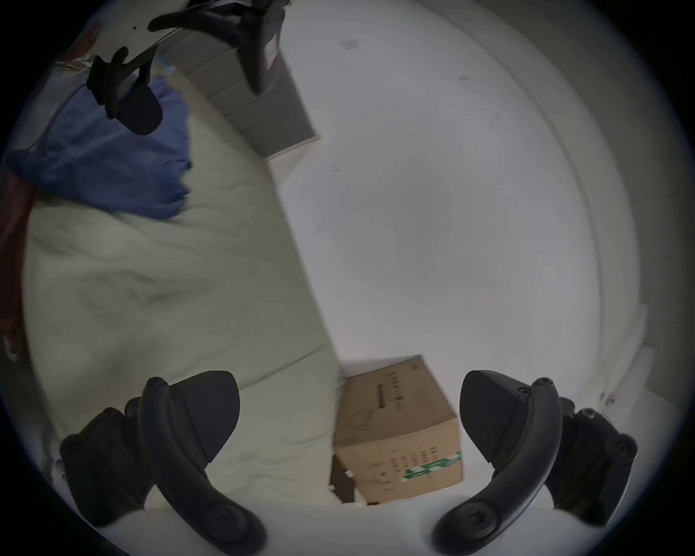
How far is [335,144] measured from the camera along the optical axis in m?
1.136

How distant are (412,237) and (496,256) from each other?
593mm

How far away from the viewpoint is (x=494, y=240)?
1097 mm

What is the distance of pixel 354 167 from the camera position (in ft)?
3.738

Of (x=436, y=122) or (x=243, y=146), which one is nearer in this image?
(x=243, y=146)

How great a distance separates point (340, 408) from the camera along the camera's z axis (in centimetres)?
88.5

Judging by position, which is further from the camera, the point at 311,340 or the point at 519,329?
the point at 519,329

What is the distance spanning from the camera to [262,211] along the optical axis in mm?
821

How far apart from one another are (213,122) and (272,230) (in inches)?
21.25

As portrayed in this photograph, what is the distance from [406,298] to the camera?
45.52 inches

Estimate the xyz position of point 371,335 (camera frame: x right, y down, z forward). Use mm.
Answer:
(145, 339, 1179)

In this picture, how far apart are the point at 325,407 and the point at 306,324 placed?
0.376 metres

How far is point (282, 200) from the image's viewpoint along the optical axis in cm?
116.3

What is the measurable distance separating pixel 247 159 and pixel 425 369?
1385 mm

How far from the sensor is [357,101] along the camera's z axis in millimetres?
1111

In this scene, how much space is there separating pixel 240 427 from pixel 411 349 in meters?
1.063

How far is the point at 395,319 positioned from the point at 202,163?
115.8 centimetres

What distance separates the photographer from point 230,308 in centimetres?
42.9

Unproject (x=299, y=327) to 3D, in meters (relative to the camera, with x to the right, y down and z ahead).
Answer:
(-0.198, 0.204, 0.822)

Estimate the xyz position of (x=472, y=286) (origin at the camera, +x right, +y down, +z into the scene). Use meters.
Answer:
(0.772, 0.050, 1.120)

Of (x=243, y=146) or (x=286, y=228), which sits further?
(x=286, y=228)
